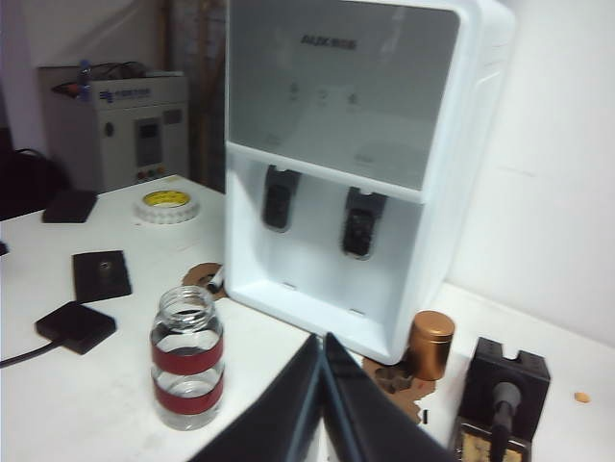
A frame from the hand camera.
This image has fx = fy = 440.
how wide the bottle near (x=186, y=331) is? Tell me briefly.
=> Best guess: 5.8cm.
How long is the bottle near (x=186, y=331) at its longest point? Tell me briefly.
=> Roughly 13.5cm at its longest.
